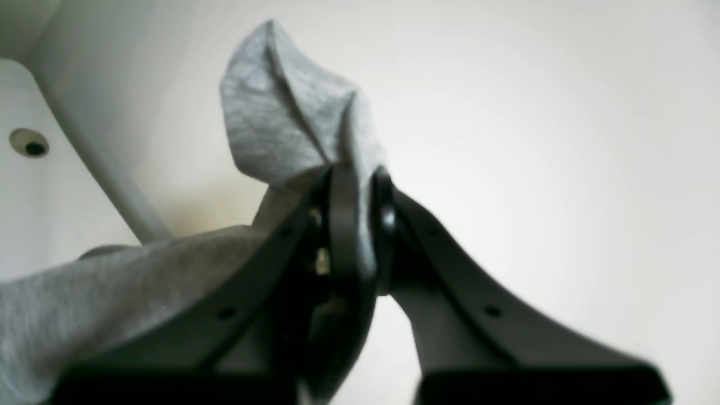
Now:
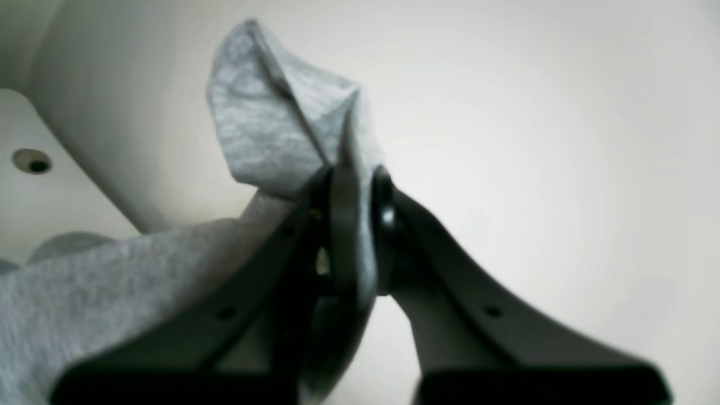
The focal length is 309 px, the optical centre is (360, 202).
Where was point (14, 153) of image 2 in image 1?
[12, 132]
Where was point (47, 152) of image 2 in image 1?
[45, 134]
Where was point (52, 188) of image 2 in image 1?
[48, 175]
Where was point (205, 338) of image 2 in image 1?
on the gripper
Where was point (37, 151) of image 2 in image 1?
[34, 132]
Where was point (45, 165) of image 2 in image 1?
[42, 148]
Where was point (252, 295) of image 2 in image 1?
on the gripper
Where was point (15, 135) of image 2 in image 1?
[14, 112]
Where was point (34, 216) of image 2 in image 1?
[26, 204]
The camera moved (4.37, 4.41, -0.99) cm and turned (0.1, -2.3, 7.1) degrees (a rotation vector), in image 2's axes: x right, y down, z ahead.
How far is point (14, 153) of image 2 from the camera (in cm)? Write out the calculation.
Same point in image 1: (12, 132)
Lens distortion: too large to triangulate
Estimated depth ≈ 56.4 cm
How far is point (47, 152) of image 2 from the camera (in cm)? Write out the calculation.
Same point in image 1: (45, 134)
Lens distortion: small
Without the rotation = (45, 134) rotated by (-0.1, 2.3, -7.1) degrees = (64, 174)
Disparity in y = 174 - 152 = 22 px
Pixels from centre = 174 - 202 = -28 px
Depth = (focal length · move down - pixels from centre · move ahead) / disparity = (309 · 4.41 - (-28) · (-0.99)) / 22 = (1362.69 - 27.72) / 22 = 1334.97 / 22 = 60.7 cm
